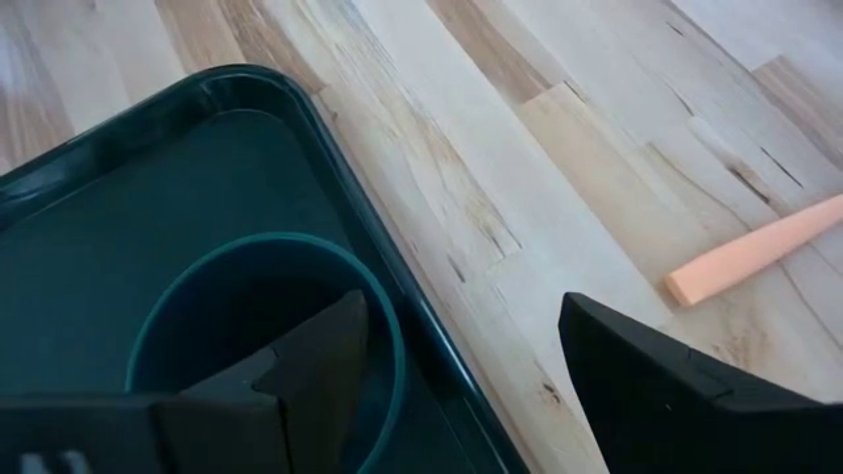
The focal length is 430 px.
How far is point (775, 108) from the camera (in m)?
0.247
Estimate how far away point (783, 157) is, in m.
0.238
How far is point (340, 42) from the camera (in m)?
0.306
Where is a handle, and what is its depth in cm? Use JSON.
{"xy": [715, 270], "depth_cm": 21.1}
